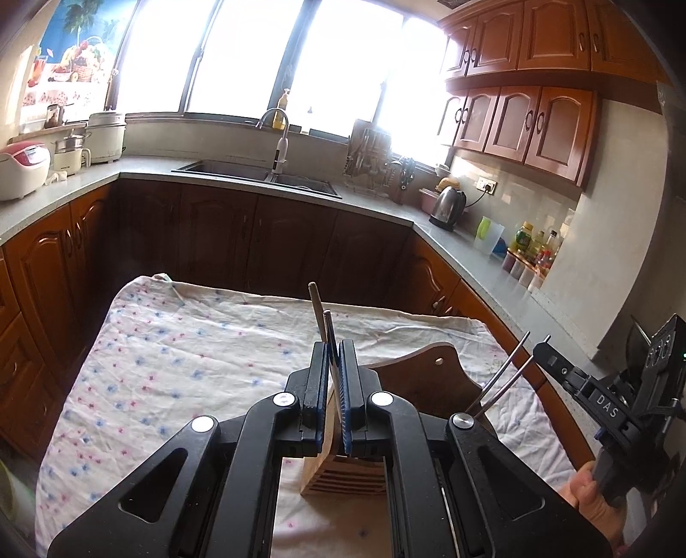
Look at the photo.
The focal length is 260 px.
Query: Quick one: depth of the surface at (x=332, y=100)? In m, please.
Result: about 1.455 m
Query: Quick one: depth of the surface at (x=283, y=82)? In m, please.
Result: about 1.339 m
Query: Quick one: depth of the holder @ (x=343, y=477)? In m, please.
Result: about 0.167 m
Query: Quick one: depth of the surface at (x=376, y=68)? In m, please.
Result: about 1.363 m
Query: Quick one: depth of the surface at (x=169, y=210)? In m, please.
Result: about 0.992 m
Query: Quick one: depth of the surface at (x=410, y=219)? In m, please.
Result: about 1.193 m
